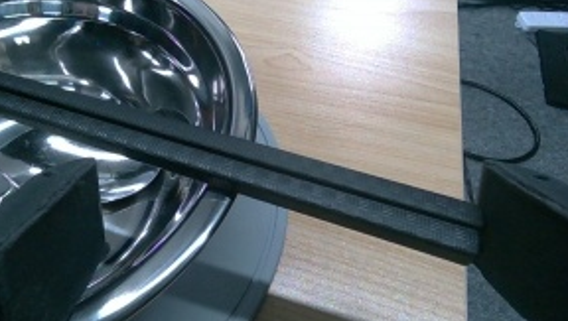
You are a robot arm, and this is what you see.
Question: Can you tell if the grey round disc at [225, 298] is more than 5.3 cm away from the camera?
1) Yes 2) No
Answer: 1)

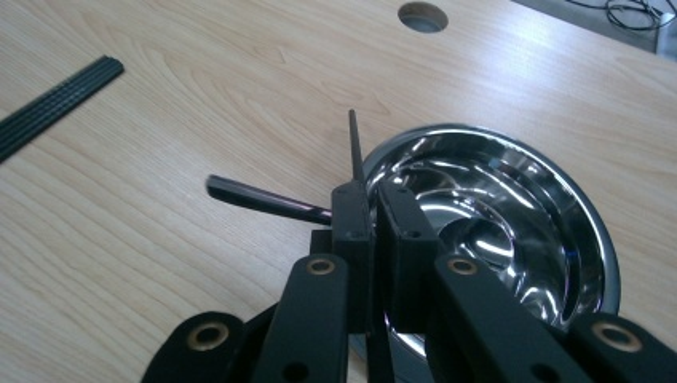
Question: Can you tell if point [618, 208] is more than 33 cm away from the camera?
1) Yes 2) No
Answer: 2)

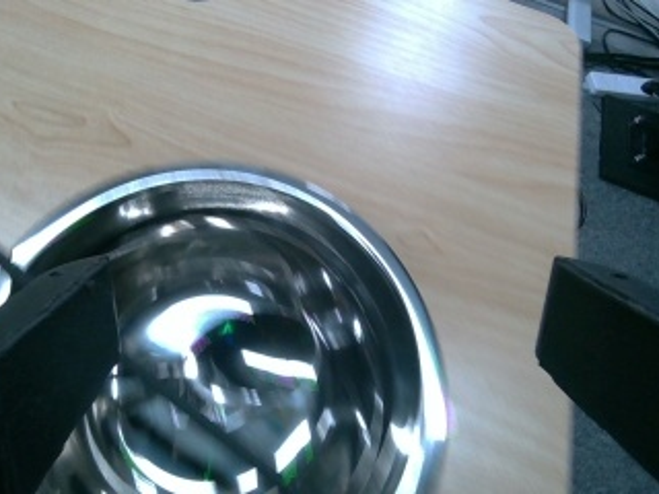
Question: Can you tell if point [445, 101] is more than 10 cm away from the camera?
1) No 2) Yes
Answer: 2)

